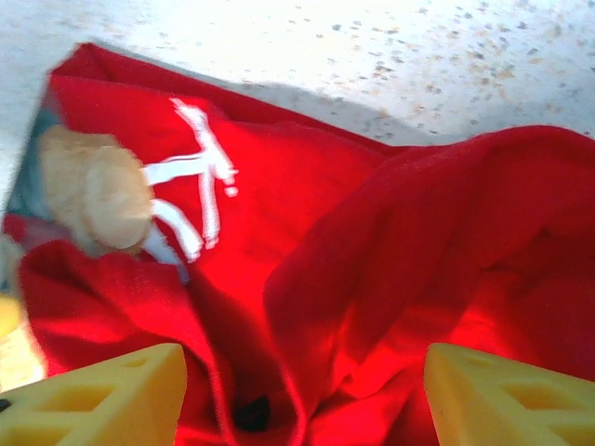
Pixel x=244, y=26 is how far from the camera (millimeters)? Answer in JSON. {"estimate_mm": 173}
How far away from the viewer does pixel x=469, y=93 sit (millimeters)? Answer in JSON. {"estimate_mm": 133}
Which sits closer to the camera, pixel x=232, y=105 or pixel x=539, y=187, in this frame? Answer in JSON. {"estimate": "pixel x=539, y=187"}
